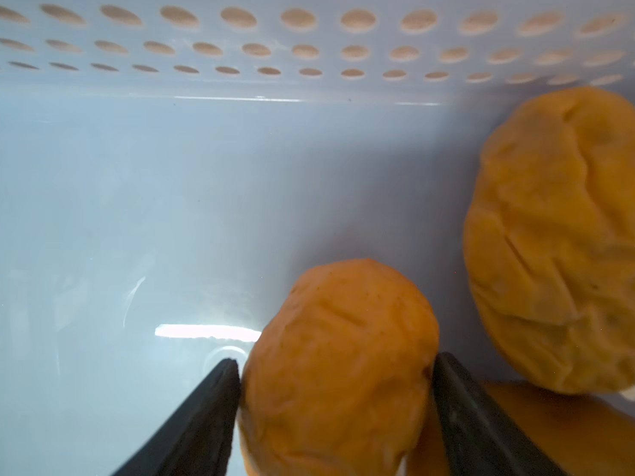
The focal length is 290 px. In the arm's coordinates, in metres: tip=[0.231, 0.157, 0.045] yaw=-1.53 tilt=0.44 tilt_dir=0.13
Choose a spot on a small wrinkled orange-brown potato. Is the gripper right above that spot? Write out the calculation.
Small wrinkled orange-brown potato: at (336, 362)
Spot straight below the gripper: (338, 373)
Gap right in the picture ≈ 0.000 m
Gap up in the picture ≈ 0.014 m
Picture right, in the arm's axes = (cos(yaw), sin(yaw)) = (cos(-1.53), sin(-1.53)) = (0.041, -0.999)
Picture up, in the arm's axes = (-sin(yaw), cos(yaw)) = (0.999, 0.041)
Move = gap right * picture right + gap up * picture up = 0.000 * (0.041, -0.999) + 0.014 * (0.999, 0.041) = (0.014, 0.001) m
New position = tip + move = (0.231, 0.157) + (0.014, 0.001) = (0.245, 0.158) m
Distance to move = sqrt(0.014^2 + 0.001^2) = 0.014 m
Lined up (within 0.02 m)? 0.014 < 0.02, so yes
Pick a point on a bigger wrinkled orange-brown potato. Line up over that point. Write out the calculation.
Bigger wrinkled orange-brown potato: at (571, 238)
Spot straight below the gripper: (338, 373)
Gap right in the picture ≈ 0.062 m
Gap up in the picture ≈ 0.045 m
Picture right, in the arm's axes = (cos(yaw), sin(yaw)) = (cos(-1.53), sin(-1.53)) = (0.041, -0.999)
Picture up, in the arm's axes = (-sin(yaw), cos(yaw)) = (0.999, 0.041)
Move = gap right * picture right + gap up * picture up = 0.062 * (0.041, -0.999) + 0.045 * (0.999, 0.041) = (0.047, -0.060) m
New position = tip + move = (0.231, 0.157) + (0.047, -0.060) = (0.278, 0.097) m
Distance to move = sqrt(0.047^2 + (-0.060)^2) = 0.076 m
Lined up before the move (within 0.02 m)? 0.076 >= 0.02, so no
